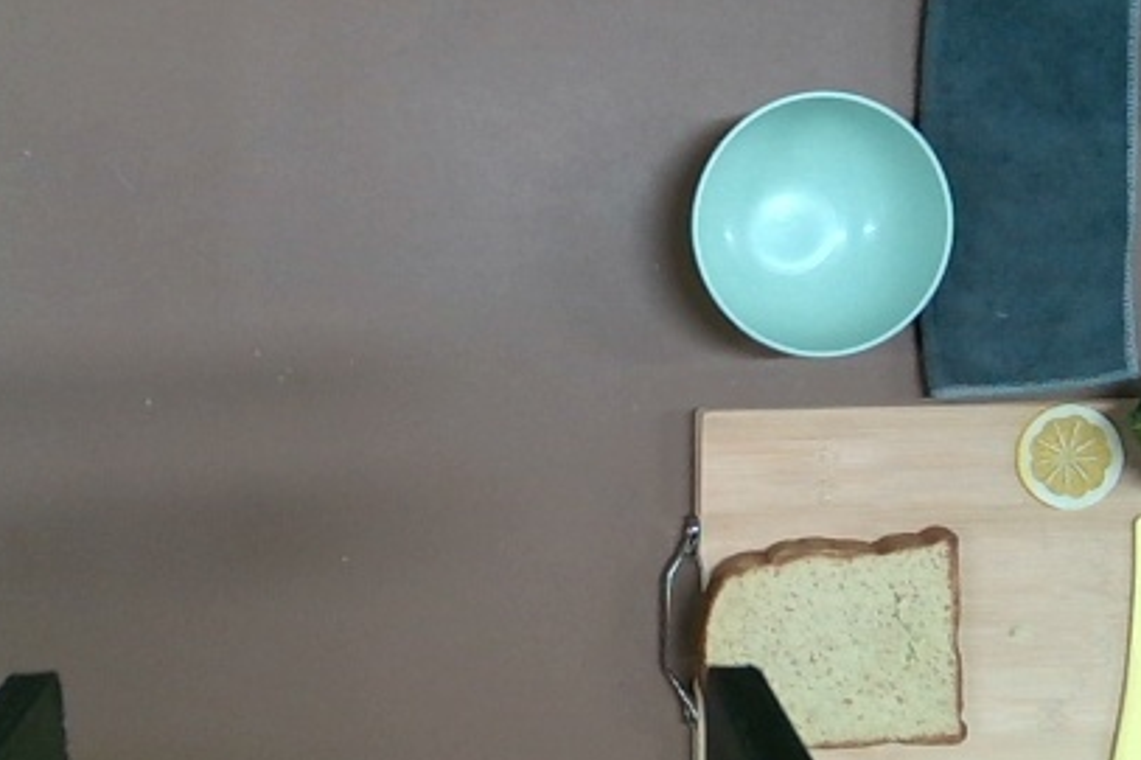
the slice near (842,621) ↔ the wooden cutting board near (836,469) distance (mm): 84
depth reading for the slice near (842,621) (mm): 594
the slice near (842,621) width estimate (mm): 136
